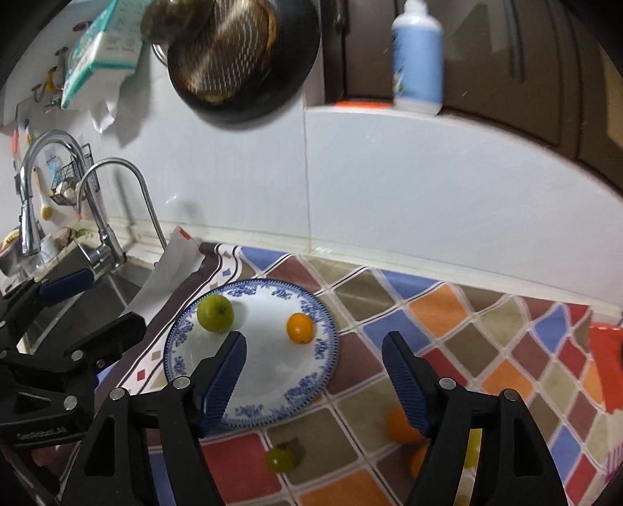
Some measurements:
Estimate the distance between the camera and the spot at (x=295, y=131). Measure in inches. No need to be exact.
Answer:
11 inches.
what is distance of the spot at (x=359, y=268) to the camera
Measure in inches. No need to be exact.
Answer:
13 inches.
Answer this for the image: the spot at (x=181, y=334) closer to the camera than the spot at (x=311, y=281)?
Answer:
Yes.
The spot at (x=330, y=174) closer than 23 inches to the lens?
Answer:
Yes.
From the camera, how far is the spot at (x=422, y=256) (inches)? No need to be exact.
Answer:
12 inches.
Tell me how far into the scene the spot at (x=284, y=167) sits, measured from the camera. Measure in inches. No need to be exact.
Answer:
12 inches.
